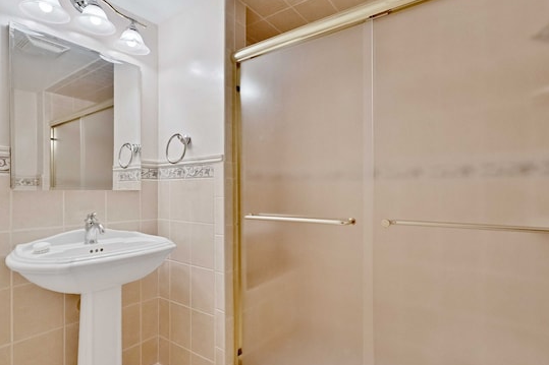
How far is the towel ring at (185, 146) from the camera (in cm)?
156.2
